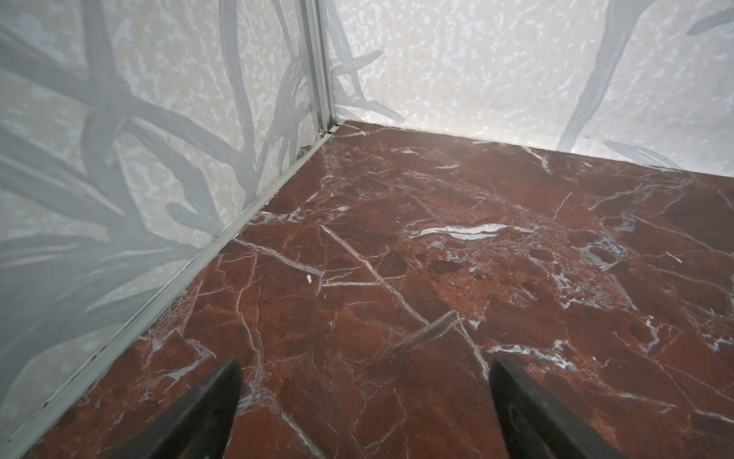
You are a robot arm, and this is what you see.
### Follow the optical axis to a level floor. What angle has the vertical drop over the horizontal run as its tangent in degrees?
45

